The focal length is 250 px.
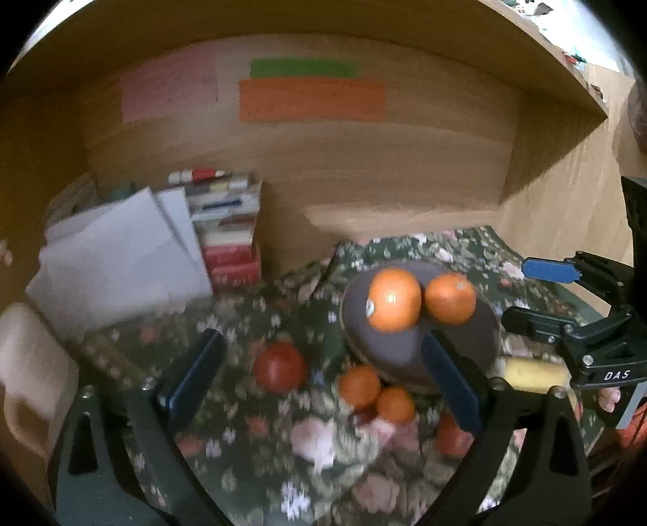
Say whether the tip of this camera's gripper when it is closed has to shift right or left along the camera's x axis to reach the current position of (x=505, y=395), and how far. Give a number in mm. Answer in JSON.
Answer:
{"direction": "right", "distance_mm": 58}

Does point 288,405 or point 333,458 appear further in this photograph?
point 288,405

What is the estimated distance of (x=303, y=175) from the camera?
1.142ft

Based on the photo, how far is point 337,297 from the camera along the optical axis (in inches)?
12.06

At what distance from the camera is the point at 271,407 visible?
192mm

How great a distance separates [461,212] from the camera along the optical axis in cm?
45.2

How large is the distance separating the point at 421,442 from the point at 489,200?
495 millimetres

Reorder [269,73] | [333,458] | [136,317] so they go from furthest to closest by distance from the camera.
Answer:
[269,73], [136,317], [333,458]

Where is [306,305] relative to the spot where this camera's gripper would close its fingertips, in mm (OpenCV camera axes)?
(-21, 18, 164)

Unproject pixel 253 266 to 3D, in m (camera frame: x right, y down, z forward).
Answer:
(-0.086, 0.006, 0.297)

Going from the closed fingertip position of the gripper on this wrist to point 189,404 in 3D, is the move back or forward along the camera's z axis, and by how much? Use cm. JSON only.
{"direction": "back", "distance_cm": 6.4}

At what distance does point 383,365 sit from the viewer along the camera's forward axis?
8.44 inches

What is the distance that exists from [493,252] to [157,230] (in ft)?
1.80

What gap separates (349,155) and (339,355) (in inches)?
10.75

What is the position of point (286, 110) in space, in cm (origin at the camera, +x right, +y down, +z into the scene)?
(-5.0, -20.1, 28.6)

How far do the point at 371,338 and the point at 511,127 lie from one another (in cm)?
50.1

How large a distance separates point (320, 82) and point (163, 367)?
1.300 ft

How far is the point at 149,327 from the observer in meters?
0.21

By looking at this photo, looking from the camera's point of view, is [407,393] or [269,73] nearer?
[407,393]

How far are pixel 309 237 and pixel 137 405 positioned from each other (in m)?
0.37

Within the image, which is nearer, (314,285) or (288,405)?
(288,405)

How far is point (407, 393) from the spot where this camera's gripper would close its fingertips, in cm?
11.6

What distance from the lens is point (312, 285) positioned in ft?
1.05

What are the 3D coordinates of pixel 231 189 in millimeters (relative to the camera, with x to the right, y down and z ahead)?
(-107, -83, 265)

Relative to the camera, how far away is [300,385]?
0.686 ft

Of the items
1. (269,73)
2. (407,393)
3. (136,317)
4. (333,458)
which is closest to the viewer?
(333,458)

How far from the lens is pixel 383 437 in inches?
6.60
